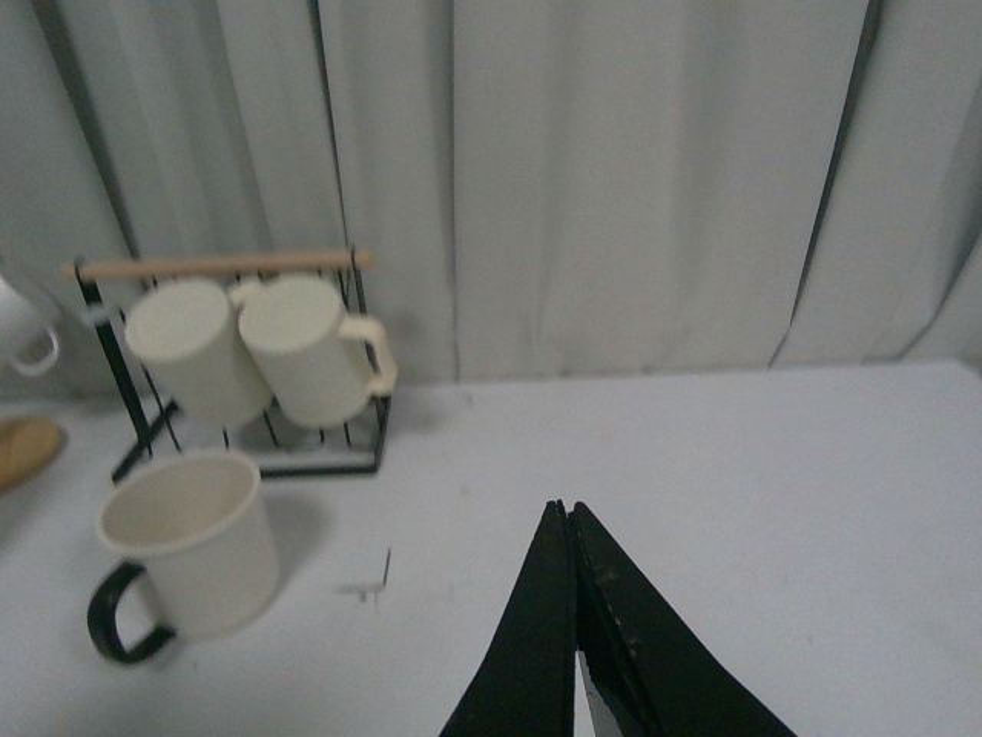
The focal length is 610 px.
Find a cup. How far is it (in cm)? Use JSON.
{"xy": [192, 541], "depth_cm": 33.8}
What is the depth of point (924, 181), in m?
0.525
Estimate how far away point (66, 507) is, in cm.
50.2
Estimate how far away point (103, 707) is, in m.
0.351
